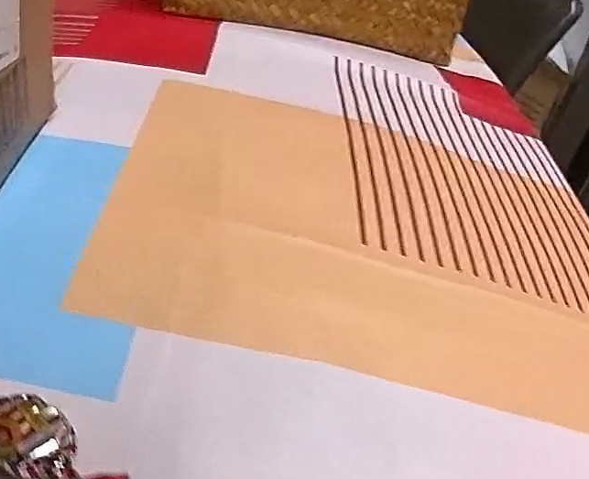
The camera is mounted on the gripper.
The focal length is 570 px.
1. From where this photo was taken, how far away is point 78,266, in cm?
18.5 cm.
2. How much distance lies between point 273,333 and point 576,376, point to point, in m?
0.135 m.
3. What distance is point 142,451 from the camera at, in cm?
13.9 cm.
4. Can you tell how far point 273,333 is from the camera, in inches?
7.3 in.
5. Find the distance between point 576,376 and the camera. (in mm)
216 mm.
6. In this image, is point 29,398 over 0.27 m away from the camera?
No.
